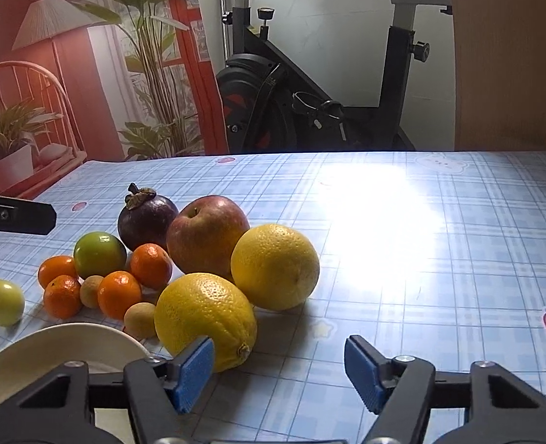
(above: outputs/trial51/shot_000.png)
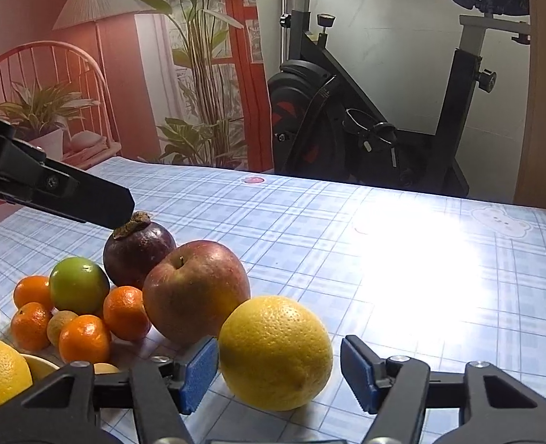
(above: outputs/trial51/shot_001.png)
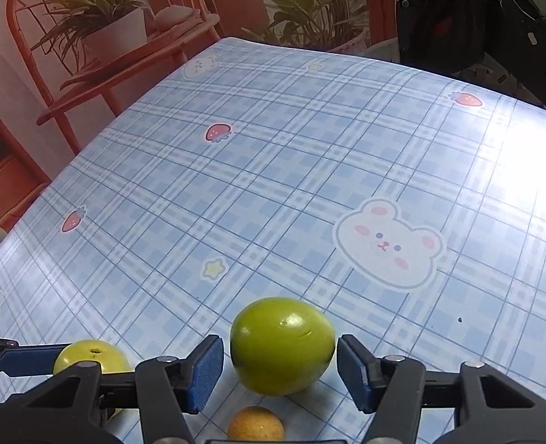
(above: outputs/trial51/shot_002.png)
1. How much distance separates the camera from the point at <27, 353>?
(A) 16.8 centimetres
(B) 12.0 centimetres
(A) 16.8 centimetres
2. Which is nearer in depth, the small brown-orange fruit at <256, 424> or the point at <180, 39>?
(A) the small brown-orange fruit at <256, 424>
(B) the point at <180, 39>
(A) the small brown-orange fruit at <256, 424>
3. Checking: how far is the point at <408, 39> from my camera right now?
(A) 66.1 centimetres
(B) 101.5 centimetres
(B) 101.5 centimetres
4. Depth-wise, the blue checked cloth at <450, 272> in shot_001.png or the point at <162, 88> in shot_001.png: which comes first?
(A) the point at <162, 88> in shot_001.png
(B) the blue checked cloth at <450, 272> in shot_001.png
(B) the blue checked cloth at <450, 272> in shot_001.png
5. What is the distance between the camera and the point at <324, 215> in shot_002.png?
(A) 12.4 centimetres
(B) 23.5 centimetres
(B) 23.5 centimetres
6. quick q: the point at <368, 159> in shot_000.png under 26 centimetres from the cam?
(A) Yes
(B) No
(B) No
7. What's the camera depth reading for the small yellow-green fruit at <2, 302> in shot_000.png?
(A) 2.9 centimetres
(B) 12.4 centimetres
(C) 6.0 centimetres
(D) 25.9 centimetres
(D) 25.9 centimetres
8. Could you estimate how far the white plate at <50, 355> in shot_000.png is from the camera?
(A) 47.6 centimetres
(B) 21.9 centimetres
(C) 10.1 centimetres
(B) 21.9 centimetres
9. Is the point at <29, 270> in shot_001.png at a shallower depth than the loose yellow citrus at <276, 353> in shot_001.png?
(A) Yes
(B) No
(B) No
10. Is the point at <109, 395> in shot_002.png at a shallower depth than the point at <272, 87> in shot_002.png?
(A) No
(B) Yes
(B) Yes
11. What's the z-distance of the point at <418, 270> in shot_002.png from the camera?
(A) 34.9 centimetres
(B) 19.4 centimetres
(B) 19.4 centimetres
